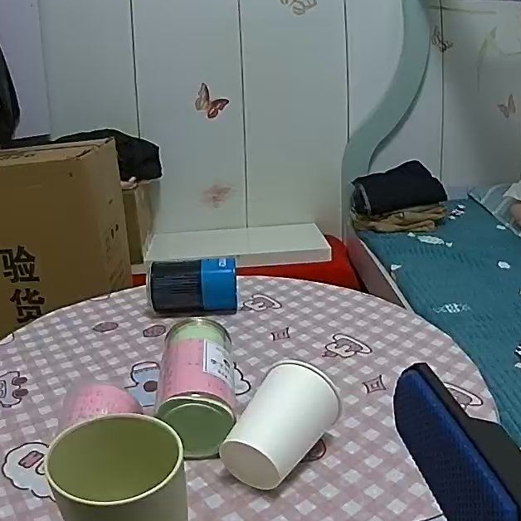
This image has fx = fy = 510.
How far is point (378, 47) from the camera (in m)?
1.761
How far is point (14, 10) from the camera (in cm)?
173.1
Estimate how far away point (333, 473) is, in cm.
35.7
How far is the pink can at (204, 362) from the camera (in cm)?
44.3
